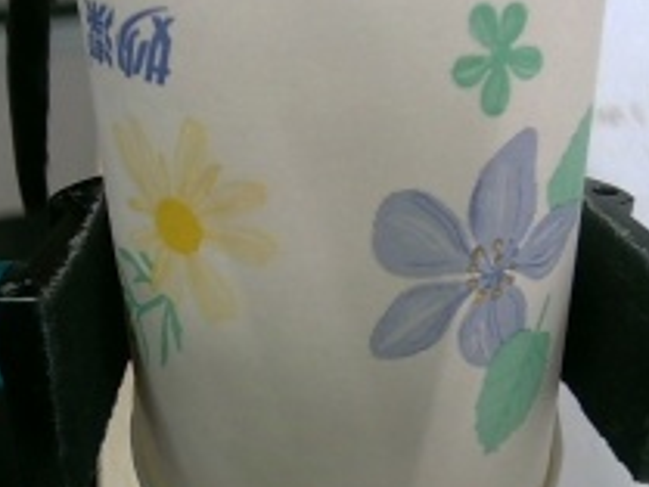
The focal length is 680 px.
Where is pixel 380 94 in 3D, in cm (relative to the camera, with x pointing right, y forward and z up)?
(0.5, 6.5, 1.4)

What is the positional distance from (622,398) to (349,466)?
0.04 meters

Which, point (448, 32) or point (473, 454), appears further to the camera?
point (473, 454)

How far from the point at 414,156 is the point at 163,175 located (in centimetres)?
2.7

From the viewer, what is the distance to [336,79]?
6.4 centimetres

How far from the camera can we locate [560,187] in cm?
7.8

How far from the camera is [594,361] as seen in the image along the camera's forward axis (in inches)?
3.59

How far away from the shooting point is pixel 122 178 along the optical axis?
3.01 inches

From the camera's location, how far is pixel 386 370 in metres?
0.07

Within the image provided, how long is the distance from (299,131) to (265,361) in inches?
1.03

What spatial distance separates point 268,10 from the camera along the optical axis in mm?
62

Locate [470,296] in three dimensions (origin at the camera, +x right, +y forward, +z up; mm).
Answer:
(16, 75, -6)

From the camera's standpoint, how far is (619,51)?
255mm

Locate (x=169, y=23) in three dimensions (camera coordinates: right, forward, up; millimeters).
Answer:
(-15, 65, 21)

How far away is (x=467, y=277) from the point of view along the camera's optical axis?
7.4 centimetres

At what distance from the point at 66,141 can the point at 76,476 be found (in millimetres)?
1175

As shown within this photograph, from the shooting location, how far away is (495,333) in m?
0.08

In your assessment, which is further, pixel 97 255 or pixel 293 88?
pixel 97 255

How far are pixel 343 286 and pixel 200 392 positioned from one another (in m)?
0.02

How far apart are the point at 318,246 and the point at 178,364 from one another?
0.082 ft
